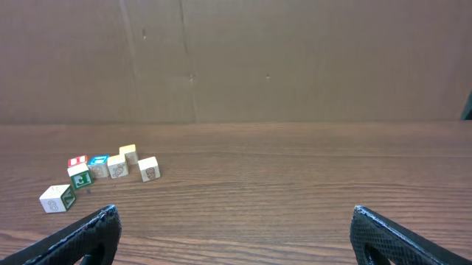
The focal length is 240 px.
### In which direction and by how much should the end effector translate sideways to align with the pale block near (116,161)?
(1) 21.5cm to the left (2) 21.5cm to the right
(1) 21.5cm to the left

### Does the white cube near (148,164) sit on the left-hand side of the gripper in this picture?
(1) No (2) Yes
(2) Yes

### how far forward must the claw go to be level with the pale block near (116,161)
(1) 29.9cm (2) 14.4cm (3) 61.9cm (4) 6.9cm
(1) 29.9cm

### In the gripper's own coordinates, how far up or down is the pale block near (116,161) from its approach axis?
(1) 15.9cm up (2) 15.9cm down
(2) 15.9cm down

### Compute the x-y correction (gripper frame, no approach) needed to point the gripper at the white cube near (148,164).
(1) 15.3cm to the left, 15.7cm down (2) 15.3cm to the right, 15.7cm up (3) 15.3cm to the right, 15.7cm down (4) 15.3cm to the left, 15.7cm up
(1) 15.3cm to the left, 15.7cm down

